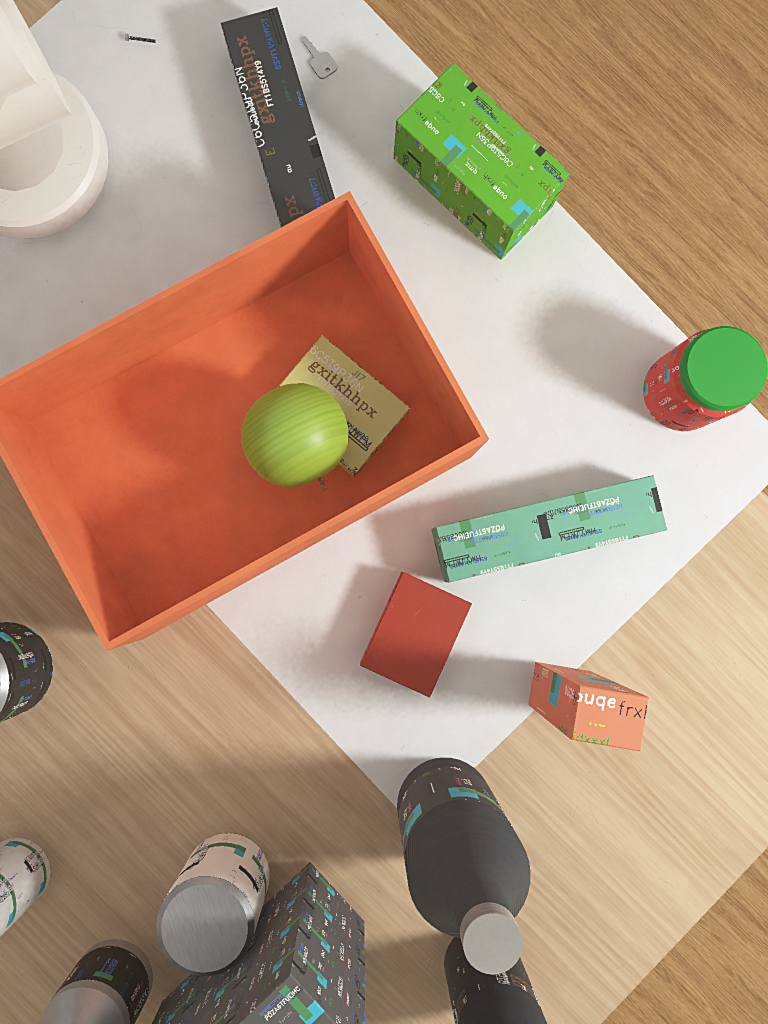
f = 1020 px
[request] Tell me the distance from the viewpoint to the box at column 549, row 529. Tell me briefly.
[reply] It's 78.0 cm away.
[request] How much distance separates the camera from pixel column 466, row 530? Tell me briefly.
[reply] Roughly 77.9 cm.
[request] Could you estimate how far the jar at column 705, row 378 is from the camera? Tell me briefly.
[reply] Looks like 73.1 cm.
[request] Would you say pixel column 749, row 240 lies more than 100 cm from where the camera is? (yes/no)
[reply] yes
[request] Looking at this photo, is the can at column 214, row 905 or pixel column 503, row 430 farther from where the picture was taken? Tell me briefly.
[reply] Looks like pixel column 503, row 430.
[request] Which is closer to the camera if you compare pixel column 197, row 429 and pixel column 741, row 325? Tell me briefly.
[reply] Pixel column 197, row 429 is nearer.
[request] How far does the camera sit from pixel column 529, row 552? Tell me briefly.
[reply] I'd estimate 77.9 cm.
[request] is pixel column 499, row 662 further away than 170 cm from cam
(yes/no)
[reply] no
